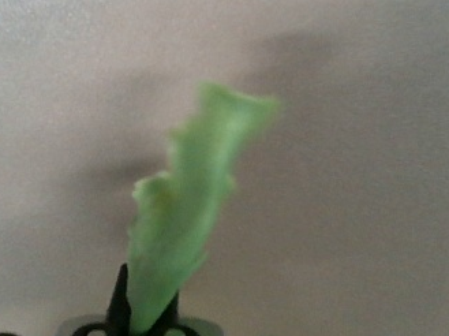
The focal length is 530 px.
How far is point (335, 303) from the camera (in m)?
0.184
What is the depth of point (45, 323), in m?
0.189
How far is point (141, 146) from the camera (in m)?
0.166
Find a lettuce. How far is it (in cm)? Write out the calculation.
Position in the image: (191, 182)
Opposite edges: (129, 303), (233, 90)
Size in pixels = sqrt((233 - 129)^2 + (303 - 90)^2) = 237 px
Real size: about 6.7 cm
Depth = focal length * real size / size in pixels = 530 * 6.7 / 237 = 15.0 cm
